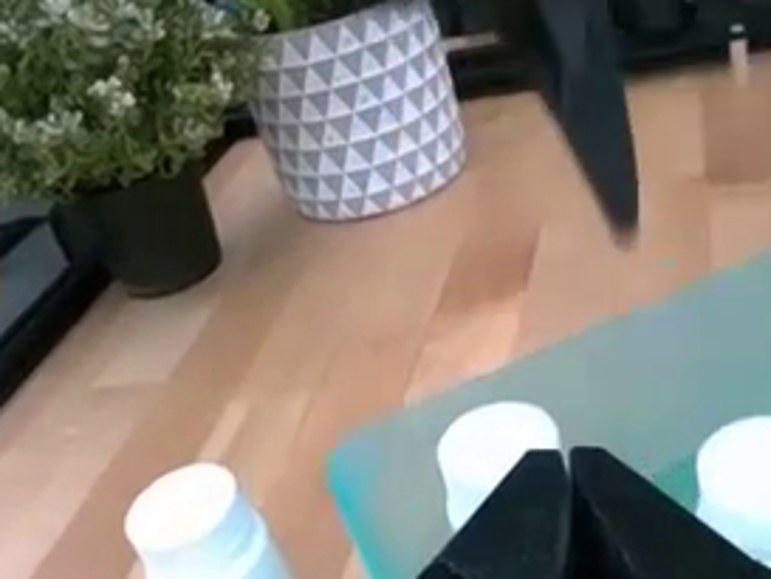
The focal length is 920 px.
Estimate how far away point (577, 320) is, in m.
0.434
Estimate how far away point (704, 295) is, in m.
0.315
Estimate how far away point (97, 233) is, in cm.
53.1
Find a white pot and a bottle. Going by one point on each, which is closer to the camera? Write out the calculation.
White pot: at (357, 117), depth ≈ 54.2 cm
Bottle: at (213, 563), depth ≈ 27.3 cm
Comparison: 27.3 < 54.2
Answer: bottle
